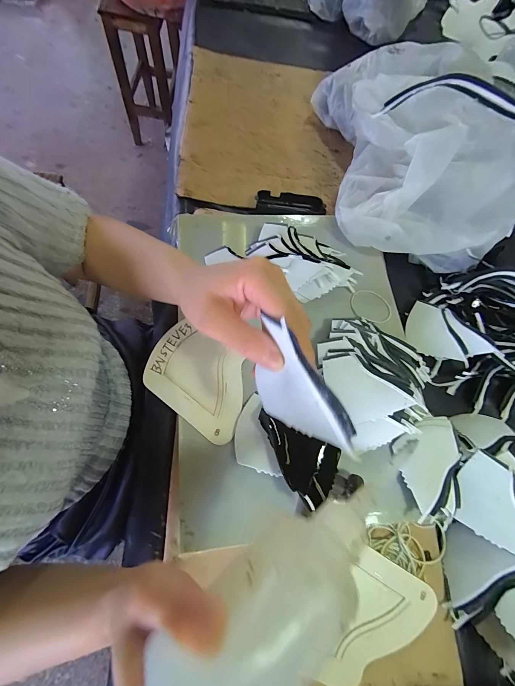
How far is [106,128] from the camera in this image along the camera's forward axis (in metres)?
1.547

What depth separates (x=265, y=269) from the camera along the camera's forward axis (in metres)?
0.194

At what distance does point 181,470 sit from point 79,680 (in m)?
1.056

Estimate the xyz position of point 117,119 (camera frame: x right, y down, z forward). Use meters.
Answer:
(-0.728, -1.167, 1.534)

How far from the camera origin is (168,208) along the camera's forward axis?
1.571ft

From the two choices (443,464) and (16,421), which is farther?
(443,464)

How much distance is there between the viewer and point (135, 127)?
55.20 inches

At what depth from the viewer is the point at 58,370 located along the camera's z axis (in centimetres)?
23.4

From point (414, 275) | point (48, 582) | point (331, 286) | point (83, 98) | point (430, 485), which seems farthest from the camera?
point (83, 98)

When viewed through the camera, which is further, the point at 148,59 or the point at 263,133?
the point at 148,59

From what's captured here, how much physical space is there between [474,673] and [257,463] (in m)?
0.304

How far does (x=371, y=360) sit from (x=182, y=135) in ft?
1.659

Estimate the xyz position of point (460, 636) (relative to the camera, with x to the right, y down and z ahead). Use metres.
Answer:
(0.213, 0.309, 0.308)

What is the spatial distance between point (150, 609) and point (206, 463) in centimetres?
15.2

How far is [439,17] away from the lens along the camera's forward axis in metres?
0.785

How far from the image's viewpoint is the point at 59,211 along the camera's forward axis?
277 mm

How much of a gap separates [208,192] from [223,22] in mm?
558

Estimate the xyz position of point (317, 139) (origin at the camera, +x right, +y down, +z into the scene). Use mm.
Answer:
(116, -393, 567)

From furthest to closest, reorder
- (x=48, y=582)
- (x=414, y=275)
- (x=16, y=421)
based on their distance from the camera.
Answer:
1. (x=414, y=275)
2. (x=48, y=582)
3. (x=16, y=421)

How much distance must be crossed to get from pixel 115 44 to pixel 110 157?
48.2cm

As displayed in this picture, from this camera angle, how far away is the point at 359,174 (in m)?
0.408

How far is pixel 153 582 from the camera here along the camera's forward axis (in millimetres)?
162

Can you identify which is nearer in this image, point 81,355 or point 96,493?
point 81,355
